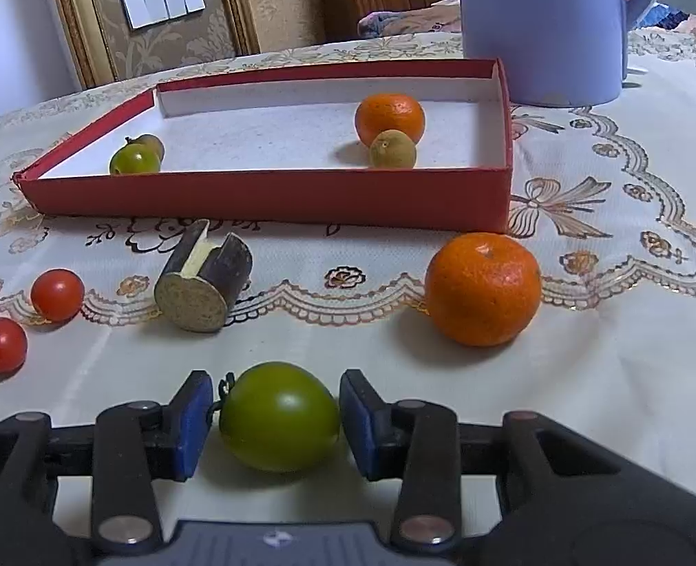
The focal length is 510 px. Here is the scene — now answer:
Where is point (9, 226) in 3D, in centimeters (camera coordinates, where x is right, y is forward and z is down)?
(-25.3, 32.6, -4.1)

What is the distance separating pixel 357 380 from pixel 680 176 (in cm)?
26.7

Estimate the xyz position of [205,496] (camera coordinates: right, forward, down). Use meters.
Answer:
(-0.043, 0.148, 0.068)

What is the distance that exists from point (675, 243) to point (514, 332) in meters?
0.118

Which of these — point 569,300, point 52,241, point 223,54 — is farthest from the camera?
point 223,54

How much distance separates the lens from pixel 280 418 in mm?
122

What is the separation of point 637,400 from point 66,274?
9.99 inches

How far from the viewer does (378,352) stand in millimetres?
194

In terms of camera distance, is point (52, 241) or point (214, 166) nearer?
point (52, 241)

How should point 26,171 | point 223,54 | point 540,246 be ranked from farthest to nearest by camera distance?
point 223,54, point 26,171, point 540,246

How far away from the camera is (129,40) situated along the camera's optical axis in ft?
2.990

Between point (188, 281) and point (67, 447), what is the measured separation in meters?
0.122

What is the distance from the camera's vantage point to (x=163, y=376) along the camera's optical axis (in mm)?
194

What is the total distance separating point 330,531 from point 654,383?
0.149m

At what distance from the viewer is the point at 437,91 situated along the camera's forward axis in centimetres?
38.5

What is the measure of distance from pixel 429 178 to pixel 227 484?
0.156m

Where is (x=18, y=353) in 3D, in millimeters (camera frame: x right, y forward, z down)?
(-148, 197, 34)

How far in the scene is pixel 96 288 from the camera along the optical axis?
0.247 metres

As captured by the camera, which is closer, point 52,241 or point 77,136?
point 52,241

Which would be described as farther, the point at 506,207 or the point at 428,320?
the point at 506,207

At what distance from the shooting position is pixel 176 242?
27.6 cm

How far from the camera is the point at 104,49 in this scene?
878 millimetres

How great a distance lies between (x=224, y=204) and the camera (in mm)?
273
